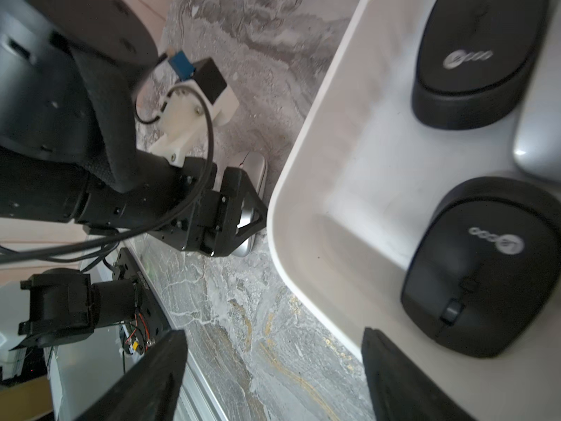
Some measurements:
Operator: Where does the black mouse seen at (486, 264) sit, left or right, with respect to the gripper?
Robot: Pretty sure it's right.
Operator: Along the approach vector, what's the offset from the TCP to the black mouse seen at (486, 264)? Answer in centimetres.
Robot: Roughly 3.9 cm.
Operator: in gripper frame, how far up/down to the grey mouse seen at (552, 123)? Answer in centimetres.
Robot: You'd move 7.0 cm up.
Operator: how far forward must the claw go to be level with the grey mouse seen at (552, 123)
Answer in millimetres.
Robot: 63 mm in the pointing direction.
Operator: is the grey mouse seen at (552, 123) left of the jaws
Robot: no
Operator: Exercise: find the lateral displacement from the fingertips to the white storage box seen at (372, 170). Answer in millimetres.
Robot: From here, 76 mm to the right.
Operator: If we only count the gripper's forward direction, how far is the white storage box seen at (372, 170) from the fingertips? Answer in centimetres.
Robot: About 12.0 cm along the axis.
